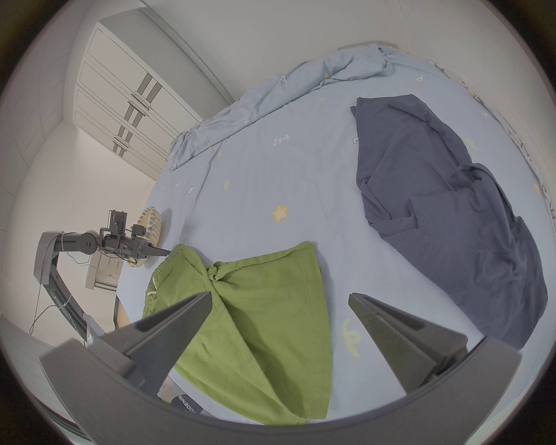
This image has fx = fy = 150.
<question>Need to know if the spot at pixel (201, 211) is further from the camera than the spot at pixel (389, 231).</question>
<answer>yes</answer>
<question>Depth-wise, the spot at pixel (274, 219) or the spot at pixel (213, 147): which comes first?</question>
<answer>the spot at pixel (274, 219)</answer>
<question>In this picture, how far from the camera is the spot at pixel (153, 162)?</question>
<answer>154.4cm</answer>
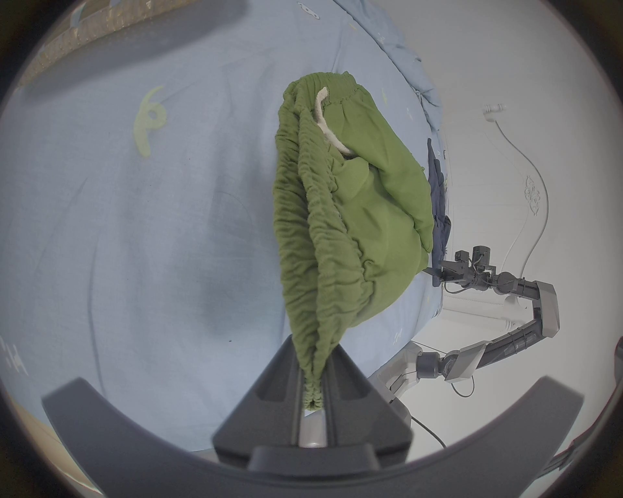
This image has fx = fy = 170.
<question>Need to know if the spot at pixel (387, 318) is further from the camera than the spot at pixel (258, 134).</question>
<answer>yes</answer>
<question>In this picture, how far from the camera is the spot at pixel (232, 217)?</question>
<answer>10.9cm</answer>
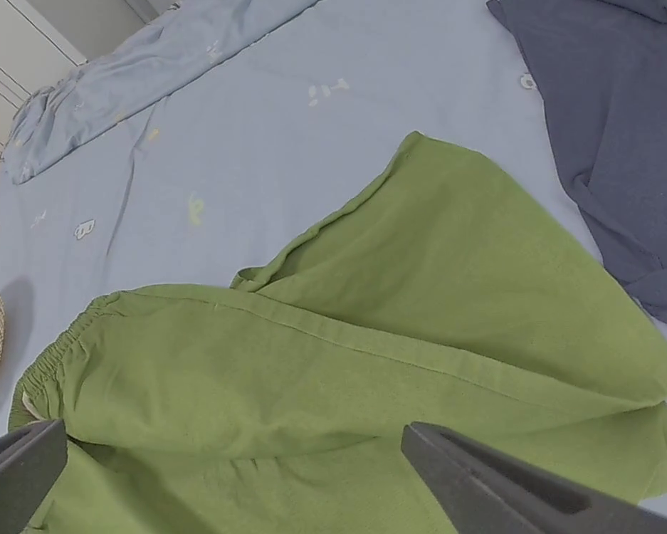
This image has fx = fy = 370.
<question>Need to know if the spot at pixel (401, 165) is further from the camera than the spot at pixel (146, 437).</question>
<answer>yes</answer>
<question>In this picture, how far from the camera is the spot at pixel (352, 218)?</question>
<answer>29.7cm</answer>
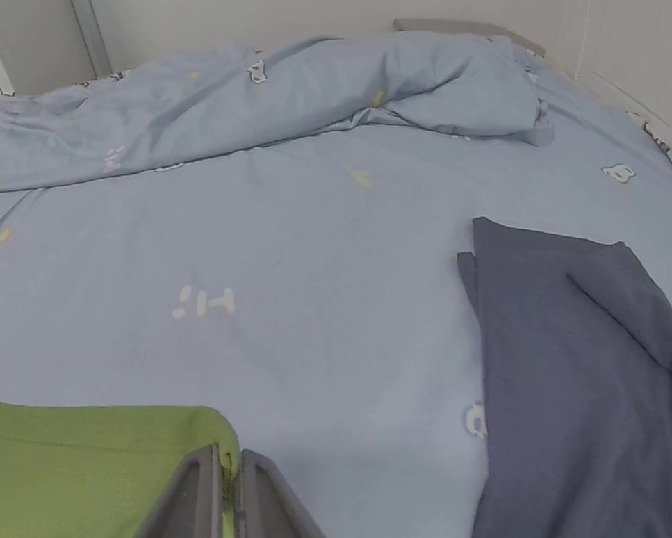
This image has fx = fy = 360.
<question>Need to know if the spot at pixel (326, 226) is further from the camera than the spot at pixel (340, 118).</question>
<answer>no</answer>
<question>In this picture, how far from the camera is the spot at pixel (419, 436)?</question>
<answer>20.8cm</answer>
